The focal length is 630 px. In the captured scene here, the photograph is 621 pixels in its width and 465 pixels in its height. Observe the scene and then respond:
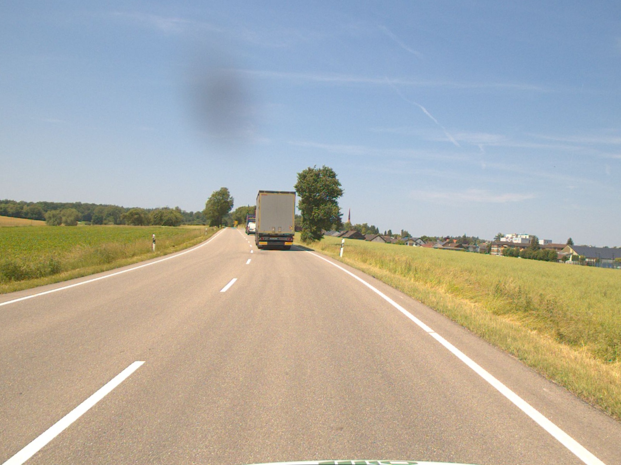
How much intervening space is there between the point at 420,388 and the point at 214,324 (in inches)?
192

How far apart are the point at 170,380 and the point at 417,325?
4.95m

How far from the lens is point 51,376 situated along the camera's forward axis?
6558 mm

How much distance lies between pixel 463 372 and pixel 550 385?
933 mm

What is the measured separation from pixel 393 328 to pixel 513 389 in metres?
3.93

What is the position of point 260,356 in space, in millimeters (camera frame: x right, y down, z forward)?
(-614, 1445, 7707)

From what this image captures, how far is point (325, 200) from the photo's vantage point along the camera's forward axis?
7810 cm

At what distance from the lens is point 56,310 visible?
38.6 ft

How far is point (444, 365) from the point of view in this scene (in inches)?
283

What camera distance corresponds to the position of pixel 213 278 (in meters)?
19.2

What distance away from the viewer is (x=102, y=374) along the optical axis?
6.60 meters

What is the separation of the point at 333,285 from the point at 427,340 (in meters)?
8.80

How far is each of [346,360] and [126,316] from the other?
5.06 metres

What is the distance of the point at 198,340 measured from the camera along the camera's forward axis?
875 cm

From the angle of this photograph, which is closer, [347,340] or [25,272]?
[347,340]

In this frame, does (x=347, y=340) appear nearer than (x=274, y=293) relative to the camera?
Yes

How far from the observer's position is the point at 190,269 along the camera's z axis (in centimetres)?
2308

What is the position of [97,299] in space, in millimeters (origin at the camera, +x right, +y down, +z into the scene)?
(-4511, 1360, 13485)

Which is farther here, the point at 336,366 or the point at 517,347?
the point at 517,347

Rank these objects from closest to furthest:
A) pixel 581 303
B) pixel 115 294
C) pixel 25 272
pixel 115 294 < pixel 581 303 < pixel 25 272

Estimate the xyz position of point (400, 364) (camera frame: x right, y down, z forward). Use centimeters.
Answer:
(103, 145, 718)

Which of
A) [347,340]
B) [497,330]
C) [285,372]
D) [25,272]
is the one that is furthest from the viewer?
[25,272]

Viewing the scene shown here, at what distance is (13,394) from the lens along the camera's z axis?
5924 millimetres
